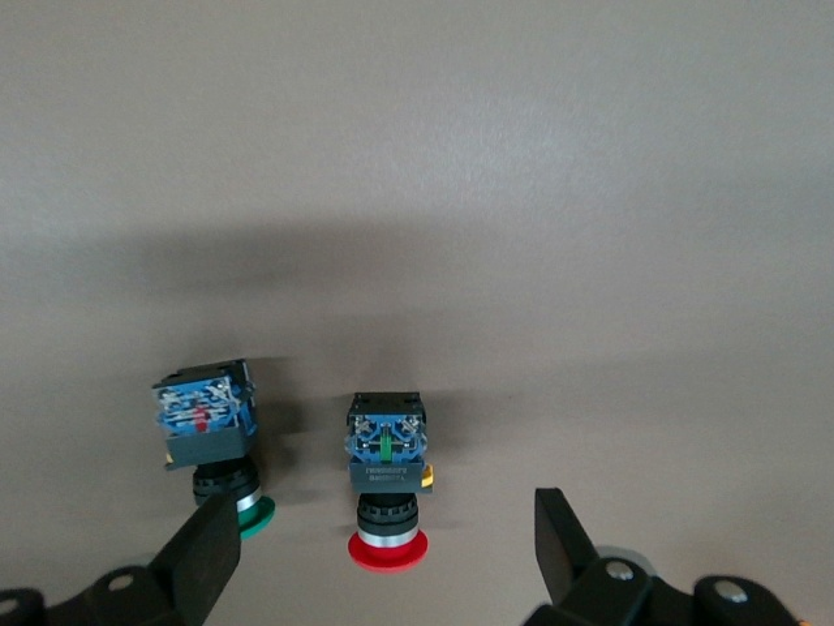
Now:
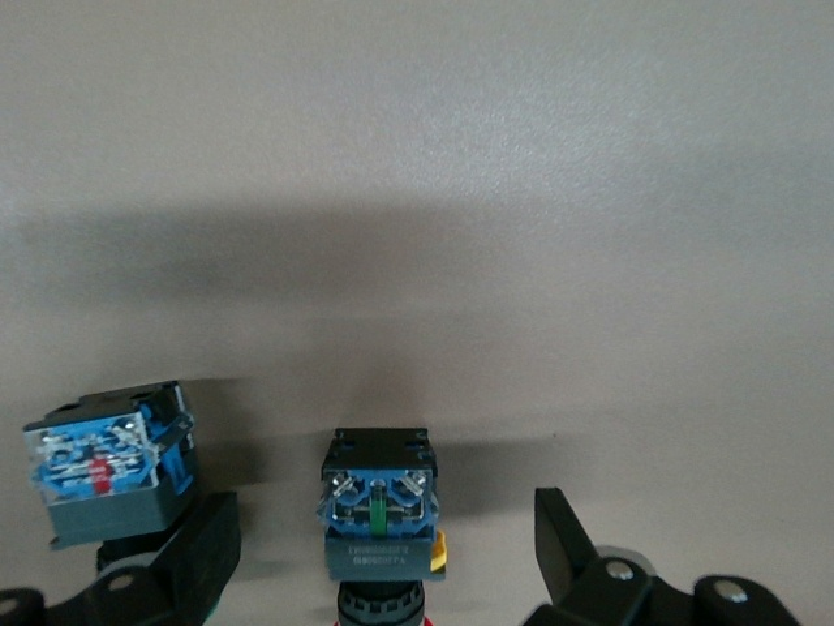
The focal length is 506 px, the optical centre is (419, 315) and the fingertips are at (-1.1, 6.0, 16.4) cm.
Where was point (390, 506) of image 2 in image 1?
[394, 440]
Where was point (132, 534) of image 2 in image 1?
[220, 459]
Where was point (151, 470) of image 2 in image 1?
[234, 415]
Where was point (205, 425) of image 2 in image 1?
[263, 390]
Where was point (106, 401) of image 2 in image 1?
[199, 371]
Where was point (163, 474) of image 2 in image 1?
[240, 420]
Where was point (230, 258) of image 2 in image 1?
[282, 270]
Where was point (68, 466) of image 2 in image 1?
[180, 412]
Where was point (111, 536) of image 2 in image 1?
[206, 461]
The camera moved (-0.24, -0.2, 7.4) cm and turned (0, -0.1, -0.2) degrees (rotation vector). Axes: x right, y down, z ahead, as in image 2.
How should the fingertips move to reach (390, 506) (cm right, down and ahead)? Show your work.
In image 1: (394, 440)
Lens distortion: small
With the camera's turn undone = (394, 440) rotated by (0, 0.1, 0.2) degrees = (394, 440)
Disparity in y = 440 − 506 = -66 px
Pixels from centre = 440 − 315 = 125 px
Depth = (focal length × move down − pixels from centre × move ahead) ÷ disparity = (506 × (-0.2) − 125 × 7.4) ÷ (-66) = (-101.2 − 925) ÷ (-66) = -1026.2 ÷ (-66) = 15.5 cm
Right of the camera = (x − centre x) × depth ÷ focal length = (390 − 419) × 15.5 ÷ 506 = -0.9 cm
Down from the camera = (y − centre y) × depth ÷ focal length = (506 − 315) × 15.5 ÷ 506 = 5.9 cm
Offset = (right, down, depth) − fingertips = (-0.9, 5.9, 15.5) − (-1.1, 6.0, 16.4) = (0.2, -0.1, -0.9) cm
Would closing now pinch that exact spot? yes
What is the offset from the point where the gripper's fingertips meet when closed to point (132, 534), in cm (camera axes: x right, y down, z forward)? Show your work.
In image 1: (220, 459)
Lens distortion: small
With the camera's turn undone = (220, 459) rotated by (0, 0.1, 0.2) degrees = (221, 458)
Disparity in x = 221 − 132 = 89 px
Pixels from centre = 221 − 419 = -198 px
Depth = (focal length × move right − pixels from centre × move ahead) ÷ disparity = (506 × (-0.24) − (-198) × 7.4) ÷ 89 = (-121.44 − (-1465.2)) ÷ 89 = 1343.76 ÷ 89 = 15.1 cm
Right of the camera ≈ -8.7 cm
Down from the camera ≈ 6.7 cm
Offset = (right, down, depth) − fingertips = (-8.7, 6.7, 15.1) − (-1.1, 6.0, 16.4) = (-7.6, 0.7, -1.3) cm
Would closing now pinch that exact spot? no
